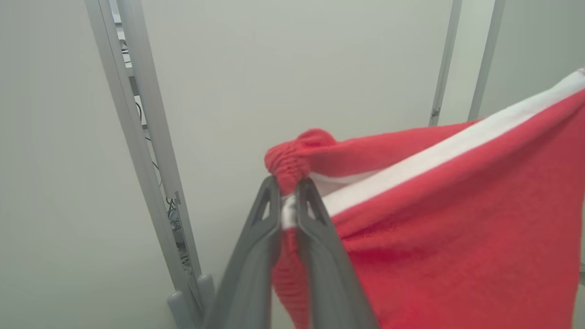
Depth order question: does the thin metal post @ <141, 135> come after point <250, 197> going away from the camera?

No.

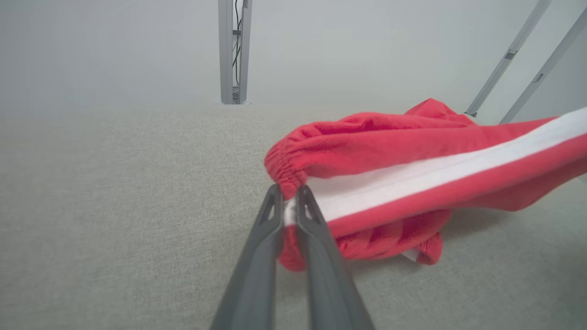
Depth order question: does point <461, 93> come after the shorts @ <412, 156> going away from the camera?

Yes.

